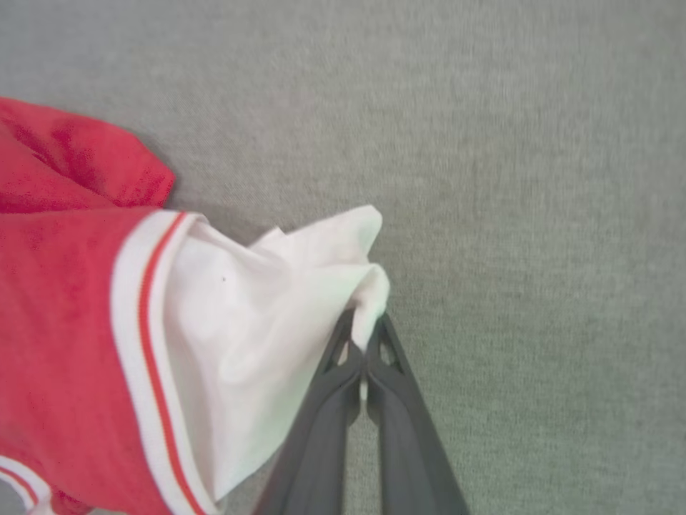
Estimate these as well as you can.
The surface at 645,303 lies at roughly 5.2 inches from the camera.
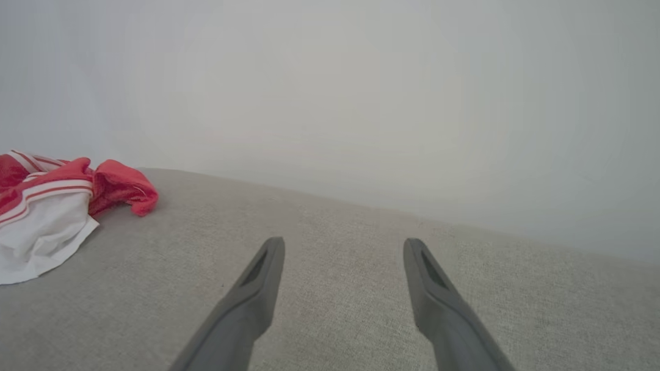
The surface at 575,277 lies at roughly 8.7 inches from the camera.
